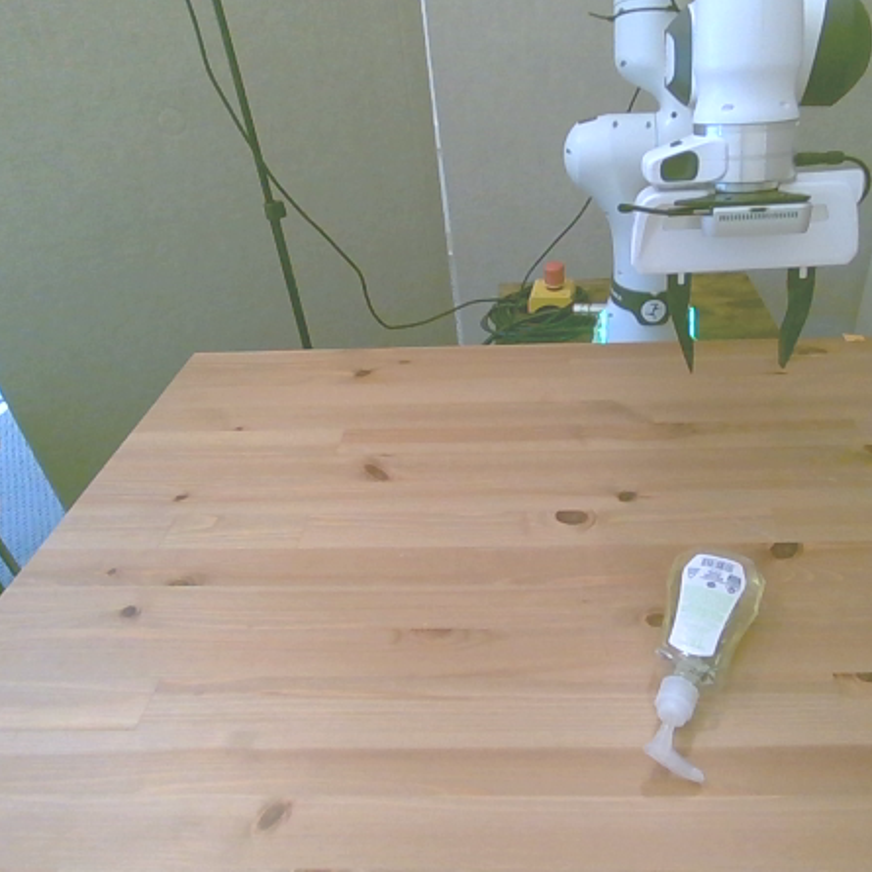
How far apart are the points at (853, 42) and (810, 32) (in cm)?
3.8
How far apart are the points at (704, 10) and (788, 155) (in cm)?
13.2
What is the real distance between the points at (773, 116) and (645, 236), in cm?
13.9
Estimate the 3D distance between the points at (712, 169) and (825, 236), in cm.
12.3
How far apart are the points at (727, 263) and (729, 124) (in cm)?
12.2
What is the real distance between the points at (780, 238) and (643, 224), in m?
0.121
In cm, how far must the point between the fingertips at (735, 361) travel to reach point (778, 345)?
4.3
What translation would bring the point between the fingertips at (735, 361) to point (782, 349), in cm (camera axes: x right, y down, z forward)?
3.9, -1.0, -1.9
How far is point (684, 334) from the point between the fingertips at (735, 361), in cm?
6.2
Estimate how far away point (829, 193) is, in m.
0.657
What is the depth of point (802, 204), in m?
0.666
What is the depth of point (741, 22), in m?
0.588
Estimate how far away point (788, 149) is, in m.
0.633
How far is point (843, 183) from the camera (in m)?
0.655
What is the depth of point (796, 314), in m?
0.711
